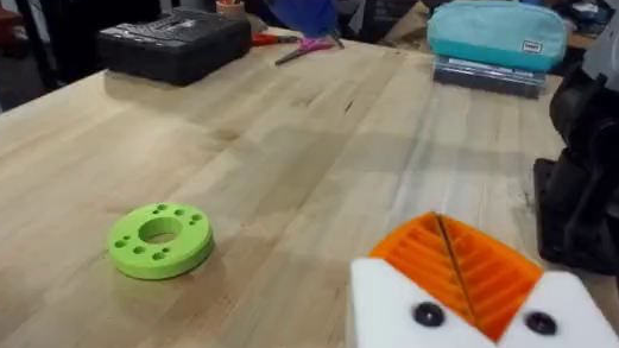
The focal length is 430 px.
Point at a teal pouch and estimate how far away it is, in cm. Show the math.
Pixel: (505, 33)
Edge pixels: (430, 20), (566, 43)
Apparent size = sqrt((566 - 430)^2 + (43 - 20)^2) = 138 px
True size: about 23.2 cm
Depth = focal length * true size / apparent size = 430 * 23.2 / 138 = 72.3 cm
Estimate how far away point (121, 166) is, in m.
0.507
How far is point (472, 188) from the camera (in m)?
0.519
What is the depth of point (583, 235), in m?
0.424
